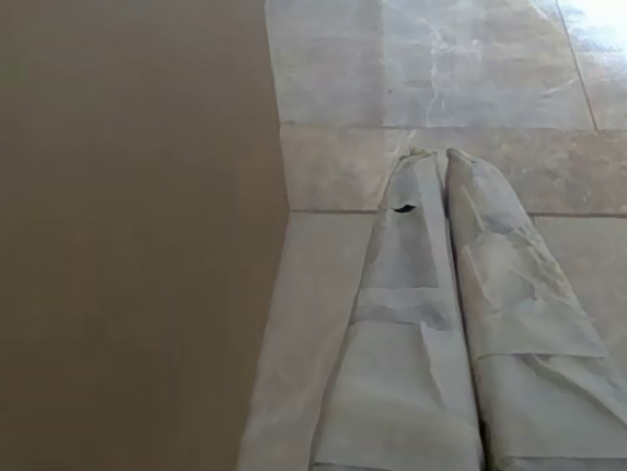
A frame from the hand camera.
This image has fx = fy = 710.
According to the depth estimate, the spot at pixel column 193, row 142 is 69.3 centimeters from the camera.
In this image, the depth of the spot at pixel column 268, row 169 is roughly 103.9 centimeters.
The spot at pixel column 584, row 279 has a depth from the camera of 103.5 centimeters.
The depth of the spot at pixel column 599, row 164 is 122.8 centimeters.
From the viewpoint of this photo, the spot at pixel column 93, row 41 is 48.0 centimeters away.
